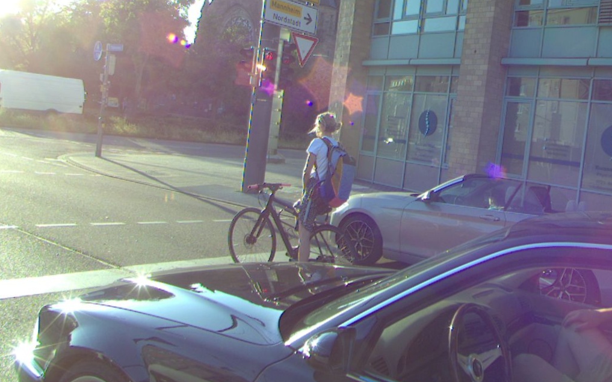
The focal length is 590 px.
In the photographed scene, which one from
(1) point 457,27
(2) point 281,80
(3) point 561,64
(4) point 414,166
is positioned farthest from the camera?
(2) point 281,80

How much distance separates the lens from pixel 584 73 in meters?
12.5

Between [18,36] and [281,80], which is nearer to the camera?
[281,80]

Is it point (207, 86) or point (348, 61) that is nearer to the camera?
point (348, 61)

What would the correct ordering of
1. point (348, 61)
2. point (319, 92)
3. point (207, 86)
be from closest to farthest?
point (348, 61), point (207, 86), point (319, 92)

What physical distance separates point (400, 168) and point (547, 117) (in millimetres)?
4934

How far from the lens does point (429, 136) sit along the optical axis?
16.2m

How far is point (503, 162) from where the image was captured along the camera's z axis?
46.6 ft

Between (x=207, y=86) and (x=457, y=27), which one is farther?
(x=207, y=86)

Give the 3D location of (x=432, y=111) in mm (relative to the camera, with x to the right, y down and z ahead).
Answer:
(3539, -2113, 16145)

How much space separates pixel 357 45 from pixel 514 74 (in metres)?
5.81

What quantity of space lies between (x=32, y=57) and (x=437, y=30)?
258 ft

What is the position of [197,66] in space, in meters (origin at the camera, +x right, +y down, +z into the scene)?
(-9.93, -11.22, 57.01)

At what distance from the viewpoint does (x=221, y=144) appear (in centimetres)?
3663

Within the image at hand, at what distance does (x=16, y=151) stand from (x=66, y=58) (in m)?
62.4

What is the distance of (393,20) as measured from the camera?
17.7m

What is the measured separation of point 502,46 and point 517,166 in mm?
2858

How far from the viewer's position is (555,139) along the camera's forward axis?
43.0 ft

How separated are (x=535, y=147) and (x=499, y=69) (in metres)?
2.05

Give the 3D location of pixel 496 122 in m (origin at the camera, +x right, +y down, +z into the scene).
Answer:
(4.71, -1.61, 14.09)

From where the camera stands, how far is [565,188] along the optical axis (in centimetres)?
1286

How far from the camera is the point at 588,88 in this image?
14268 mm

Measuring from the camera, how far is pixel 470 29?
555 inches
